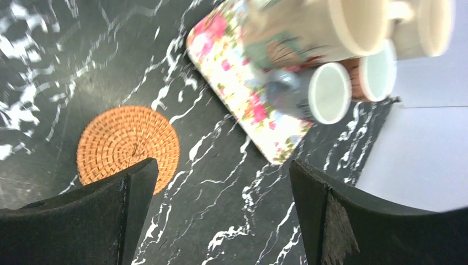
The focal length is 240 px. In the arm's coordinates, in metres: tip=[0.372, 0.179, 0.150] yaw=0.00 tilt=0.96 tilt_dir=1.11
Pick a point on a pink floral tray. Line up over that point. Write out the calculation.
Pink floral tray: pixel (275, 131)
Where the gripper would land: (162, 146)
Error right in the picture ≈ 0.165 m
Error up in the picture ≈ 0.012 m
Picture right, in the arm's axes = (cos(yaw), sin(yaw)) = (cos(0.00), sin(0.00)) = (1.000, 0.000)
Picture up, in the arm's axes = (-sin(yaw), cos(yaw)) = (0.000, 1.000)
Move = error right · picture right + error up · picture up = 0.165 · (1.000, 0.000) + 0.012 · (0.000, 1.000) = (0.165, 0.012) m
Target = tip + move = (0.372, 0.179) + (0.165, 0.012) = (0.537, 0.191) m
Length of the move = √(0.165² + 0.012²) = 0.165 m
Lined up to begin with (within 0.02 m)? 0.165 ≥ 0.02, so no
